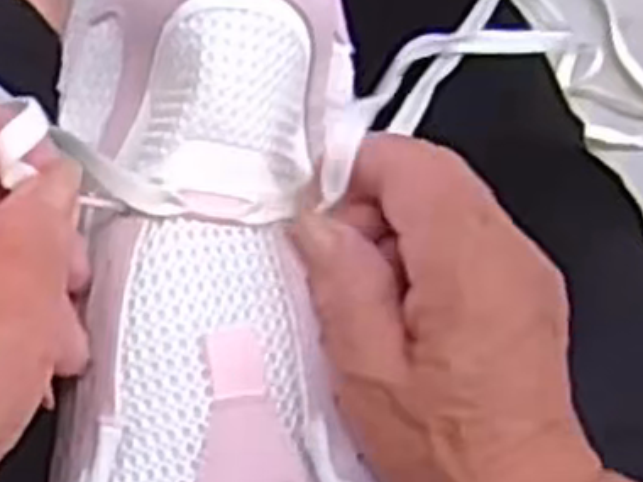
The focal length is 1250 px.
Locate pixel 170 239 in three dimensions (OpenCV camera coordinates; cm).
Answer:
(-4.2, 0.0, 34.7)

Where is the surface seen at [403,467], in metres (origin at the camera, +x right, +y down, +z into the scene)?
(0.021, 0.059, 0.324)

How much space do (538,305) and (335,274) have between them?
55 millimetres

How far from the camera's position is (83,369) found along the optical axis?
33.6cm

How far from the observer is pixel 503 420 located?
1.037 ft

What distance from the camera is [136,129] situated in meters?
0.373

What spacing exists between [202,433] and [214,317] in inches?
1.27

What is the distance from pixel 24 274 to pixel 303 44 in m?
0.116

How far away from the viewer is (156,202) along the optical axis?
0.341 m

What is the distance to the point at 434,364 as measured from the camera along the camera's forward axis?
31.4 cm

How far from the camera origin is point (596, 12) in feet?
2.463

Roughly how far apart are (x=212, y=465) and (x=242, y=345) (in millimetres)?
34

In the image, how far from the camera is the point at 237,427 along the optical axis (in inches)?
13.33

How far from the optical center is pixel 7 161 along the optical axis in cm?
32.1

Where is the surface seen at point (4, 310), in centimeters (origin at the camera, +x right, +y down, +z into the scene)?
(-7.3, 1.6, 28.5)

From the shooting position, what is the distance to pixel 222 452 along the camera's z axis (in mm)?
337
